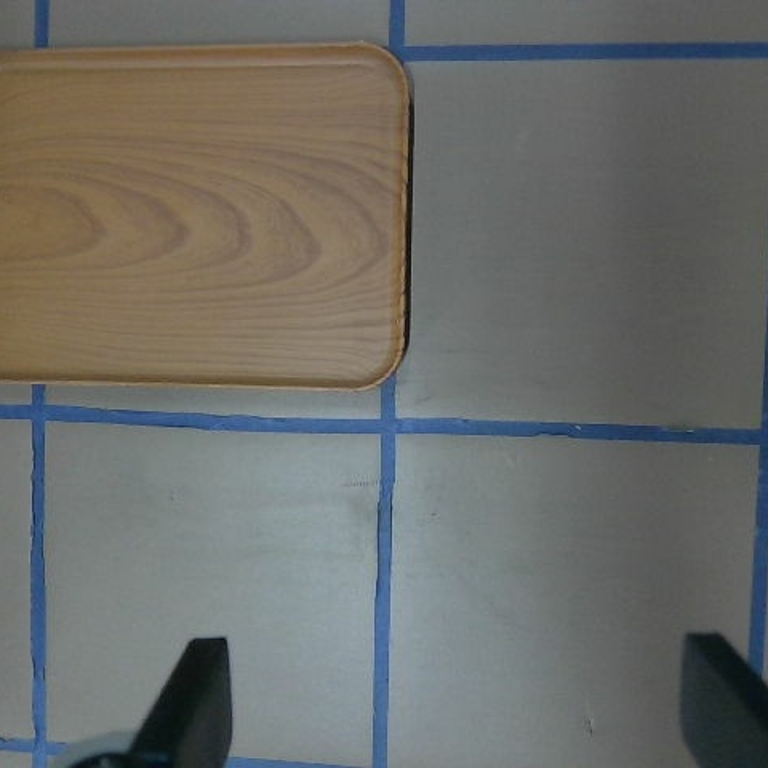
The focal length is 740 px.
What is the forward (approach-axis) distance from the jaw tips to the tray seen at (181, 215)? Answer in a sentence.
Along where the gripper points, the separation between its tips and the tray seen at (181, 215) is 0.350 m.
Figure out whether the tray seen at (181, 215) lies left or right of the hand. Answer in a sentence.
For alignment with the tray seen at (181, 215), the direction of travel is left.
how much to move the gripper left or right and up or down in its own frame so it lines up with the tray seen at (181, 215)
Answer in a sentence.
The sideways and vertical offset from the gripper's axis to the tray seen at (181, 215) is 0.154 m left and 0.136 m up.
